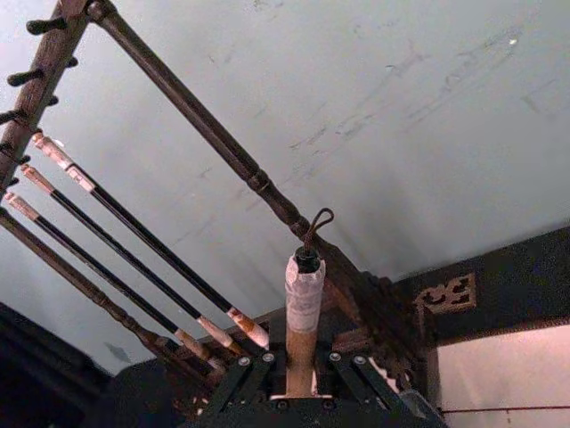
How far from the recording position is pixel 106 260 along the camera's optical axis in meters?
0.563

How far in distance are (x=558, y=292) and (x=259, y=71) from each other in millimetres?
279

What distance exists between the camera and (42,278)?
2.228ft

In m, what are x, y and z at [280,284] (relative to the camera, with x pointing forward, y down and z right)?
(0.458, 0.092, -0.003)

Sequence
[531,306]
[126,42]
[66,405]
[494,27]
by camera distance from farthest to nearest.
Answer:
[66,405], [531,306], [494,27], [126,42]

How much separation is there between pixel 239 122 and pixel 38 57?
15.9 centimetres

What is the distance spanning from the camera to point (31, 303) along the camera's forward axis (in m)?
0.777

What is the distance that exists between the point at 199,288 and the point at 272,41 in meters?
0.199

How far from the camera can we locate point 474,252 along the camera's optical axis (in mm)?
332

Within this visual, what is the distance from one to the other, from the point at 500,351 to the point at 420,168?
15.0cm

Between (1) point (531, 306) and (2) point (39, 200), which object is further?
(2) point (39, 200)

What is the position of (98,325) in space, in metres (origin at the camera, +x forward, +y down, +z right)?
(0.740, 0.237, -0.392)

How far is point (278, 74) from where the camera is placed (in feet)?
0.935

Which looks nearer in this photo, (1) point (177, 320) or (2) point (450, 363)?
(2) point (450, 363)

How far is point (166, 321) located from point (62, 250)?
14.69 inches

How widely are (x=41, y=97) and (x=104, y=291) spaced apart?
0.489 m

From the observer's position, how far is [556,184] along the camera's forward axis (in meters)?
0.270

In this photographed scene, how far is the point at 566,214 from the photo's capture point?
0.282 m

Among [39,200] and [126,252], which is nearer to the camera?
[126,252]

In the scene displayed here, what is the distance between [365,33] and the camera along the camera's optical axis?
0.810 feet

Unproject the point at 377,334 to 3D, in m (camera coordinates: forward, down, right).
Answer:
(0.236, 0.081, 0.064)

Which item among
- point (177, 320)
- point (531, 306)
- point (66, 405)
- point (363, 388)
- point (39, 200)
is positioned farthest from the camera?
point (66, 405)

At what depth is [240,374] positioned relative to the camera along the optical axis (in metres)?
0.133
